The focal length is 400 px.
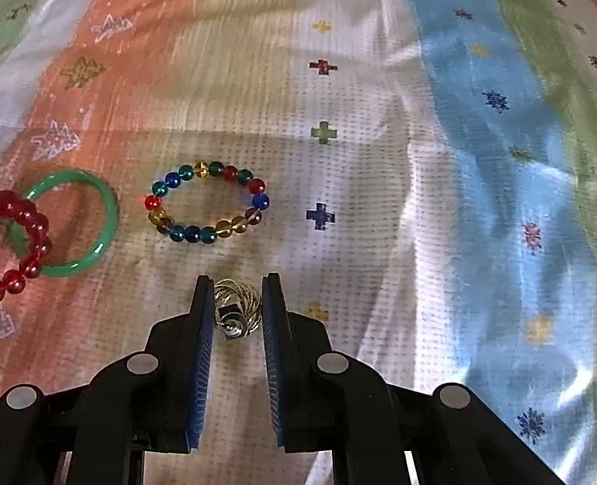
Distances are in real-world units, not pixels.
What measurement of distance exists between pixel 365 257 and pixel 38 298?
0.187m

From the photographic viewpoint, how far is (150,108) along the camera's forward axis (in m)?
0.246

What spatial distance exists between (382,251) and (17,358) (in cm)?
21.3

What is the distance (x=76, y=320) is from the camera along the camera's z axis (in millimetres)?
190

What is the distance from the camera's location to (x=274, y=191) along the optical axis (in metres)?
0.224

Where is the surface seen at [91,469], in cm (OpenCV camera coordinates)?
(-3.1, 3.8, 4.9)

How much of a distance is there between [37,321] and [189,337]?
6.18 inches

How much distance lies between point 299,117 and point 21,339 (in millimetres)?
219

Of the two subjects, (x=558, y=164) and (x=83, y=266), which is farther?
(x=558, y=164)

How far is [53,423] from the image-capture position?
0.061 meters

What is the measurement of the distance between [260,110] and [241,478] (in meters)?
0.216

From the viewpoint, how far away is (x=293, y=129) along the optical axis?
0.241 m

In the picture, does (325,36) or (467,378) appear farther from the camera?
(325,36)

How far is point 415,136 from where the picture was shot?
24.0 centimetres

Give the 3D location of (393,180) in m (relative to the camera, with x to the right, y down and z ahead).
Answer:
(0.057, -0.036, 0.227)

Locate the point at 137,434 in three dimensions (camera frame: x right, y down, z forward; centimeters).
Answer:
(-2.9, 3.8, 6.5)

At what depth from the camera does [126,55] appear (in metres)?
0.267

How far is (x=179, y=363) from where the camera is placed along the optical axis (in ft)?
0.266

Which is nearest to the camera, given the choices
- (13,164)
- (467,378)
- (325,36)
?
(467,378)

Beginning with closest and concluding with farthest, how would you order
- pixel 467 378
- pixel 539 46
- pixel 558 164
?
1. pixel 467 378
2. pixel 558 164
3. pixel 539 46

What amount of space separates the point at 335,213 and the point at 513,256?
113 millimetres

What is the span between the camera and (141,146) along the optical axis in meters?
0.235
